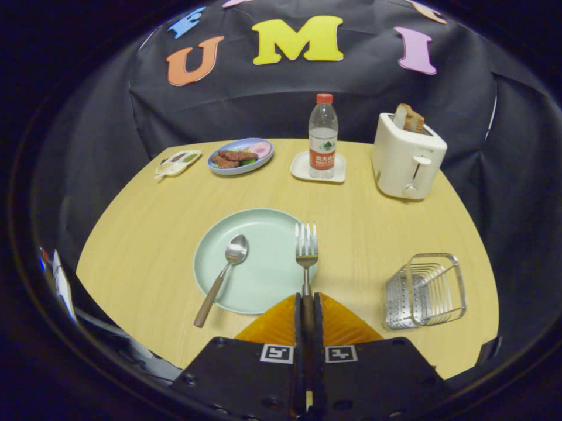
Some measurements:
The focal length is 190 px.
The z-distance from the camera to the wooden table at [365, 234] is 31.7 centimetres.
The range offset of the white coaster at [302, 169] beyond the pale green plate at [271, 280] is 21.2 centimetres.
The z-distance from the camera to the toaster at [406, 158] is 28.5 centimetres.
